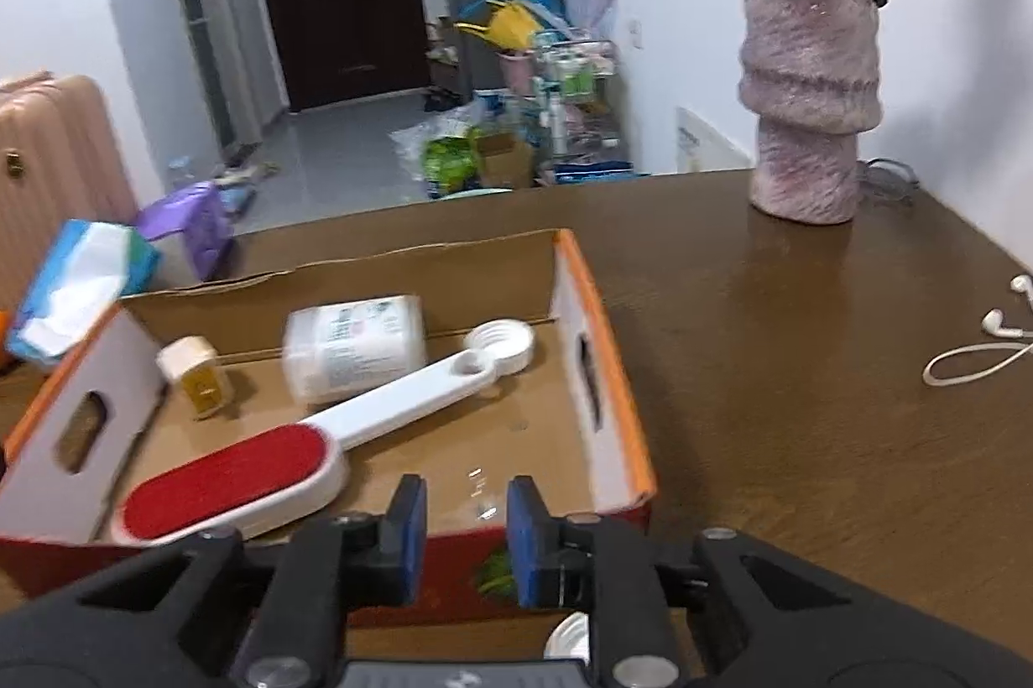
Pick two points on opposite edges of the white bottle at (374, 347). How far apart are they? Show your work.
True size ≈ 8.7 cm
Opposite edges: (283, 363), (425, 339)
Size in the image = √((425 − 283)² + (363 − 339)²) = 144 px
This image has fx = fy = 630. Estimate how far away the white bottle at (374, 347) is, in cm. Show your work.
Depth = focal length × true size ÷ size in the image = 630 × 8.7 ÷ 144 = 38.1 cm
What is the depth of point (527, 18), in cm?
235.2
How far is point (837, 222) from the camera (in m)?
0.50
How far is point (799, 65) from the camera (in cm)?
41.9
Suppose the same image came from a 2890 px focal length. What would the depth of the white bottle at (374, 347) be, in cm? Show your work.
Depth = focal length × true size ÷ size in the image = 2890 × 8.7 ÷ 144 = 174.6 cm
